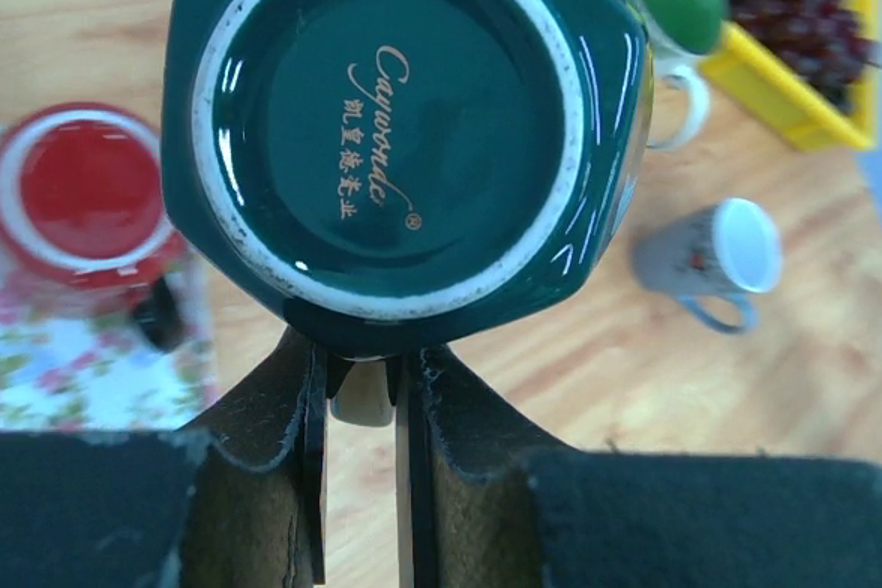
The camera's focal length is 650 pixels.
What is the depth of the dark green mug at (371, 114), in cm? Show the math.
Actual span ≈ 6.5 cm
Edges: (164, 114), (648, 114)
Span in the image = 648 - 164 = 484 px
Depth = focal length · actual span / span in the image = 650 · 6.5 / 484 = 8.7 cm
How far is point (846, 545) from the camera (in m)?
0.031
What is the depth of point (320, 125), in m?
0.088
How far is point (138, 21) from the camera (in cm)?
38.3
